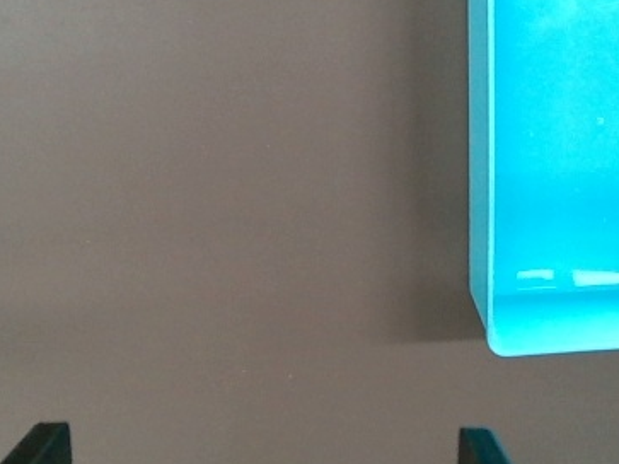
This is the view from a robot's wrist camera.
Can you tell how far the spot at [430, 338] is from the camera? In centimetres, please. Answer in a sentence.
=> The depth is 60.0cm.
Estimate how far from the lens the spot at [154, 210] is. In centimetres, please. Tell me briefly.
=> Approximately 57.4cm.
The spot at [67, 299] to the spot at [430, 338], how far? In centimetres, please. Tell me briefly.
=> About 32.8cm apart.
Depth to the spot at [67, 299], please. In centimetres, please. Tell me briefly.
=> Maybe 59.4cm.
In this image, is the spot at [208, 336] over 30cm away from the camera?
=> yes
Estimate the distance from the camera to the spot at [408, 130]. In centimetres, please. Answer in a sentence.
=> That's 55.5cm.
